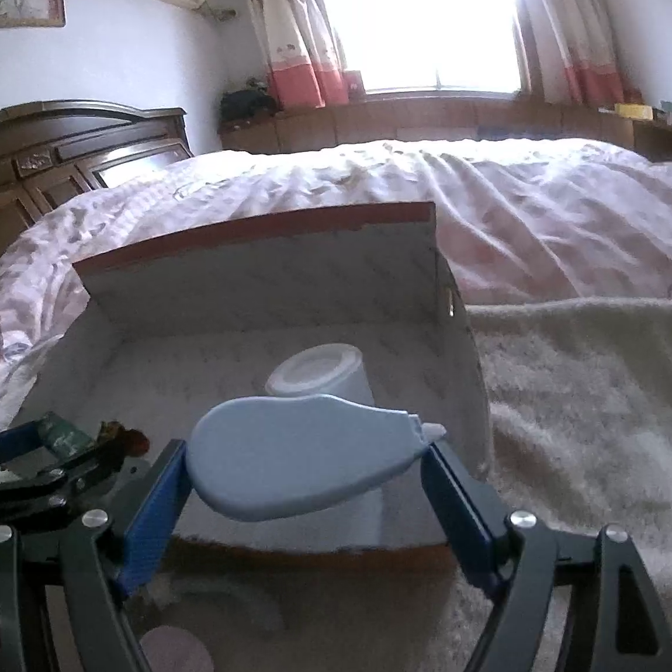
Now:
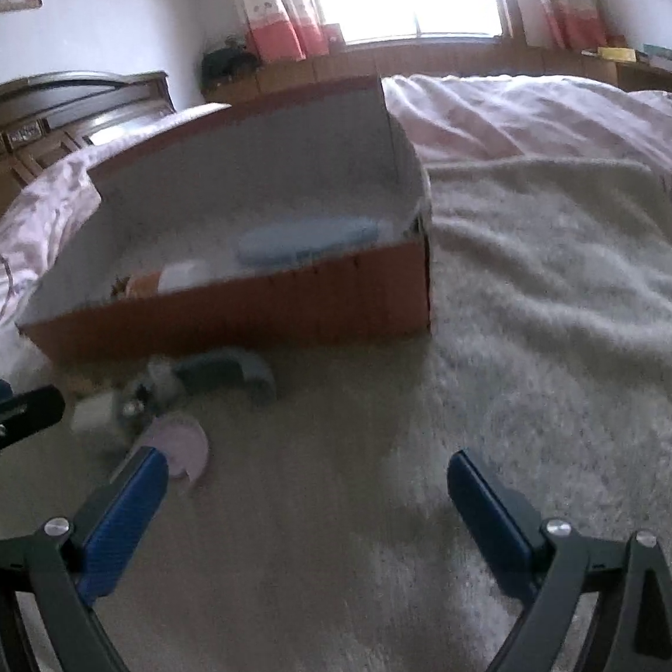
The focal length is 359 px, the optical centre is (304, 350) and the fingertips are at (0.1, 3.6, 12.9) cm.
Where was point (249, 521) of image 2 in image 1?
out of view
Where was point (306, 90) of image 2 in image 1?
[341, 214]
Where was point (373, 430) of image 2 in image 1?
out of view
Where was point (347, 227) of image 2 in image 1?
[375, 442]
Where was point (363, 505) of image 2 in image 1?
out of view
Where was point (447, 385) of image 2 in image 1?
[460, 639]
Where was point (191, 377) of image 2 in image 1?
[194, 598]
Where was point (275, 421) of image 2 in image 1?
[283, 653]
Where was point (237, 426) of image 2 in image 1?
[243, 648]
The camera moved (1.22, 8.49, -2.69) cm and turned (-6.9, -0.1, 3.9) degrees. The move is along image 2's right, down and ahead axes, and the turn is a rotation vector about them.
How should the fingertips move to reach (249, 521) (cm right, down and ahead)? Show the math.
Same point in image 1: out of view, so can't triangulate
Estimated depth ≈ 12.9 cm
Right of the camera ≈ -2.2 cm
Down from the camera ≈ 6.7 cm
Offset = (right, down, depth) - fingertips = (-2.2, 6.7, 12.9) - (0.1, 3.6, 12.9) = (-2.3, 3.1, 0.0) cm
Between the fingers? no
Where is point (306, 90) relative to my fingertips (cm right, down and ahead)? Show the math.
Same point in image 1: (341, 214)
Lens distortion: too large to triangulate
Estimated depth ≈ 20.6 cm
Right of the camera ≈ 0.1 cm
Down from the camera ≈ -18.6 cm
Offset = (right, down, depth) - fingertips = (0.1, -18.6, 20.6) - (0.1, 3.6, 12.9) = (0.0, -22.2, 7.7) cm
Between the fingers? no
